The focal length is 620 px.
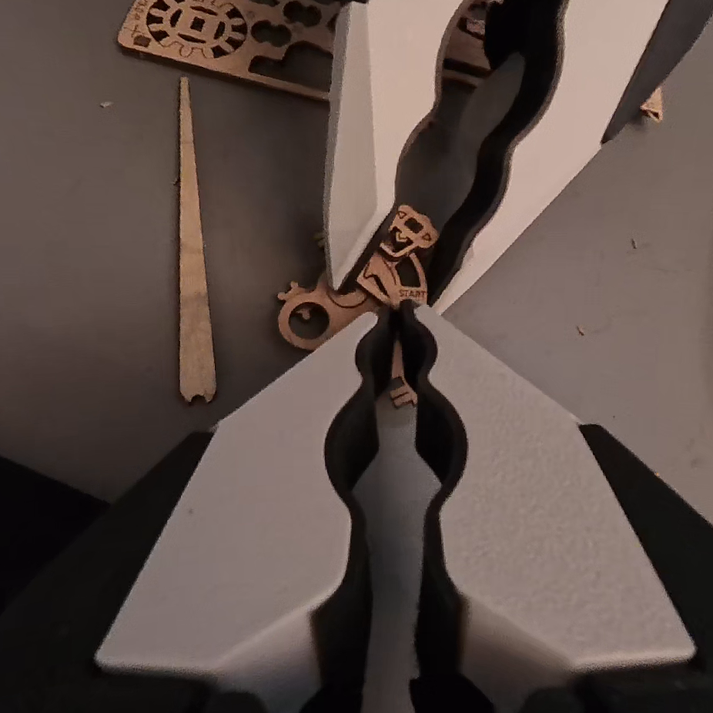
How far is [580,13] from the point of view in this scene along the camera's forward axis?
142mm

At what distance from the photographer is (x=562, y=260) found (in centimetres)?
19.4

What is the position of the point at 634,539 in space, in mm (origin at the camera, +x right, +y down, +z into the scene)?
(35, 23, 75)

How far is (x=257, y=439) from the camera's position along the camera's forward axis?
0.096 meters

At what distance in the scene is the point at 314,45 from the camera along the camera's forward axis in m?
0.211

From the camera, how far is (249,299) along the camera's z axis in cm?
17.2

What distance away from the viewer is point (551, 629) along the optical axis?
65mm

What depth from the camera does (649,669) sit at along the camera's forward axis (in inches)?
2.41

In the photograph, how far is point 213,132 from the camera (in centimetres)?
19.3

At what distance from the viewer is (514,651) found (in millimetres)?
65

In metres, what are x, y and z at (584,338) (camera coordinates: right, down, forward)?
(0.070, -0.005, 0.183)

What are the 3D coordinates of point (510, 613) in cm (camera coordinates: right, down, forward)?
(1.7, 2.9, 6.7)
